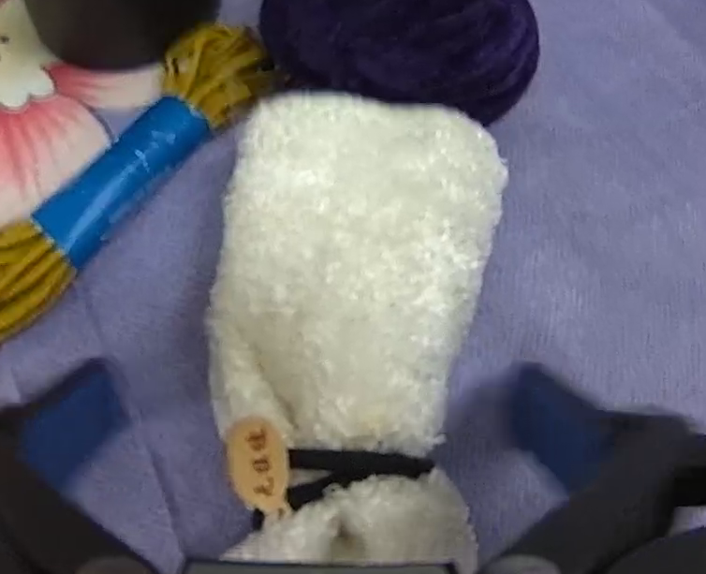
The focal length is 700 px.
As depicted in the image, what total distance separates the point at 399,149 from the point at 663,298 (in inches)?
3.45

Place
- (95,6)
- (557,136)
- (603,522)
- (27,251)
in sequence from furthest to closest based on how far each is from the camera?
1. (557,136)
2. (95,6)
3. (27,251)
4. (603,522)

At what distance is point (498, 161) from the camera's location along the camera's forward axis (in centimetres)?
15.3

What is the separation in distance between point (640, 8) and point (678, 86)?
0.130 feet

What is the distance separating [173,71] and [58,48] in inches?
1.55

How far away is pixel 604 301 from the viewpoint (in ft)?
0.57

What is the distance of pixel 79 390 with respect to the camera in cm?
11.9

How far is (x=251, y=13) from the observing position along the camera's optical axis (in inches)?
8.25

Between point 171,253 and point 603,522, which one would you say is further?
point 171,253

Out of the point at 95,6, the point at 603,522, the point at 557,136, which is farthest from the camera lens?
the point at 557,136

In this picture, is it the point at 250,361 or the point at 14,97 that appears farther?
the point at 14,97

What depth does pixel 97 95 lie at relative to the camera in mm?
187

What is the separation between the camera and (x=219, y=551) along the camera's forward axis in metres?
0.14

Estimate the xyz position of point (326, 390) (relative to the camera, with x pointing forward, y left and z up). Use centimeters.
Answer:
(12.4, 0.5, -1.9)

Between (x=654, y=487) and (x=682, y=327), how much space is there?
4.28 inches

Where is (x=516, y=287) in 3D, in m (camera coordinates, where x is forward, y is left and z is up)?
(0.174, -0.041, -0.001)

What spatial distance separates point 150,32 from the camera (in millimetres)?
184

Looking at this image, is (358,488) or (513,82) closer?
(358,488)

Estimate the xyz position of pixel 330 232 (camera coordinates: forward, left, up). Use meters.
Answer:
(0.137, 0.004, 0.011)

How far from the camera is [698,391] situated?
16.6 cm

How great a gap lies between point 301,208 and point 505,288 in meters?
0.06

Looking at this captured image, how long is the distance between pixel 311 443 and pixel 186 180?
0.282ft

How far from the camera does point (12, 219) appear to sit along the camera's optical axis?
0.543ft
